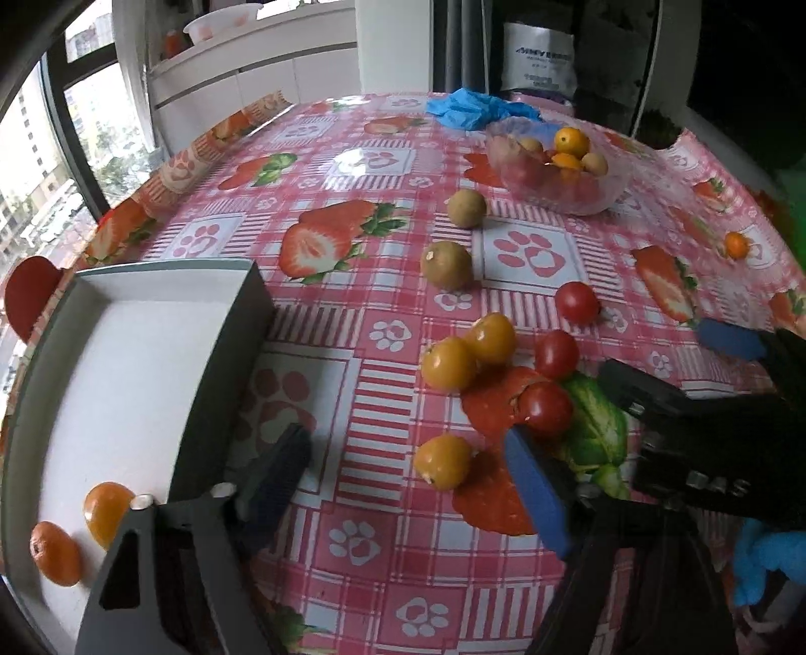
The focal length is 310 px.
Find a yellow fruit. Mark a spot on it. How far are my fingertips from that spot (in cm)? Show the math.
Where the fingertips would meet: at (406, 425), depth ≈ 13.1 cm
Yellow fruit: at (444, 461), depth ≈ 10.0 cm
Forward = object depth − fingertip depth = 10.0 − 13.1 = -3.1 cm
Right of the fingertips ≈ 1.3 cm
Down from the fingertips ≈ 0.5 cm
Straight-line distance = √(forward² + right² + down²) = √((-3.1)² + 1.3² + 0.5²) = 3.4 cm
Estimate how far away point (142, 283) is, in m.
0.149
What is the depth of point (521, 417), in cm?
11.6
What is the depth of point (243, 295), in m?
0.124
